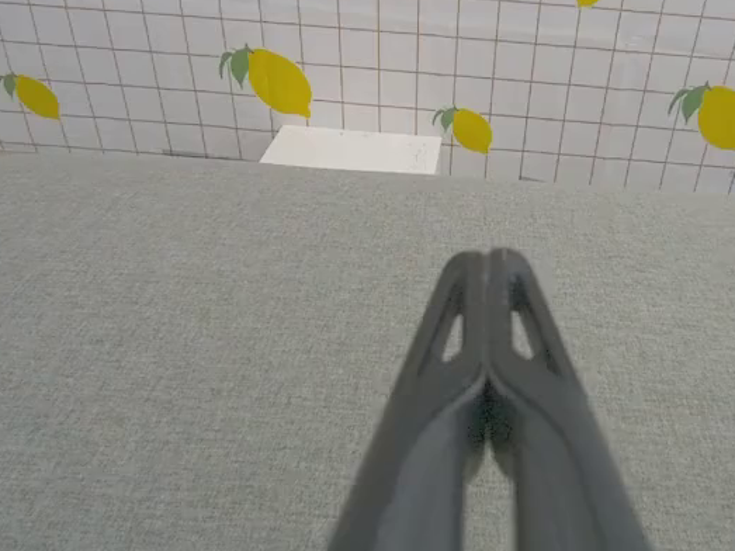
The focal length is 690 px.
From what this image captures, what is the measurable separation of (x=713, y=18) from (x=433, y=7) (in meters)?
0.342

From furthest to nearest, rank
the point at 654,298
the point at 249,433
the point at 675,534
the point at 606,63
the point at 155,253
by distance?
the point at 606,63, the point at 155,253, the point at 654,298, the point at 249,433, the point at 675,534

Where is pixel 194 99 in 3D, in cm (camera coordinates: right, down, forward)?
(-23.3, -24.3, 95.6)

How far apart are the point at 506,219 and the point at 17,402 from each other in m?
0.235

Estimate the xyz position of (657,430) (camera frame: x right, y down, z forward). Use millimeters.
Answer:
(104, 56, 239)

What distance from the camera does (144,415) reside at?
0.260m

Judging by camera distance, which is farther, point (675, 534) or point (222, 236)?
point (222, 236)

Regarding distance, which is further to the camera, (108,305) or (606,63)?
(606,63)

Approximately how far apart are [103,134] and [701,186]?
0.847 meters

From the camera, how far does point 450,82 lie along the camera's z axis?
2.869 ft

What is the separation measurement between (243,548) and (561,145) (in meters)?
0.791

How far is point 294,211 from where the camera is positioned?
37.6cm

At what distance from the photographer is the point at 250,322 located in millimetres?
297

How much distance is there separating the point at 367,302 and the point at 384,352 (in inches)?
1.28

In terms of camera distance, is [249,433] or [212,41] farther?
[212,41]

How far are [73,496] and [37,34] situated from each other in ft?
2.850

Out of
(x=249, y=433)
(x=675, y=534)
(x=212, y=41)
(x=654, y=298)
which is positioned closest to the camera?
(x=675, y=534)

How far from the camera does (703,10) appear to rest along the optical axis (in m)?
0.760

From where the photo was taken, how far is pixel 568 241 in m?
0.344

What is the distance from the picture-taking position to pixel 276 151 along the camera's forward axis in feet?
2.994

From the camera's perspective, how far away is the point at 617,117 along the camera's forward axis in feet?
2.830

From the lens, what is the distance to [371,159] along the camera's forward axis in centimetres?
88.7

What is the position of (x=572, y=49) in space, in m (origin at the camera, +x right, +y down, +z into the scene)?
(0.256, -0.285, 0.819)
